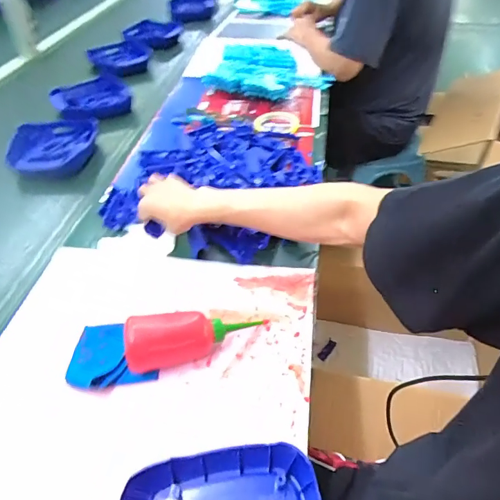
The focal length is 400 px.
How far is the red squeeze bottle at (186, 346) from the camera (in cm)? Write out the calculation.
Edges: (123, 335), (267, 322)
Physical size ≈ 17.5 cm
Apparent size = √((267 − 123)² + (335 − 322)²) = 145 px
Depth = focal length × physical size / apparent size = 400 × 17.5 / 145 = 48.3 cm
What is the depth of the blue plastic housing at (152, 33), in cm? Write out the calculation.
Edges: (122, 31), (179, 37)
Physical size ≈ 18.0 cm
Apparent size = √((179 − 122)² + (37 − 31)²) = 57 px
Depth = focal length × physical size / apparent size = 400 × 18.0 / 57 = 126.3 cm
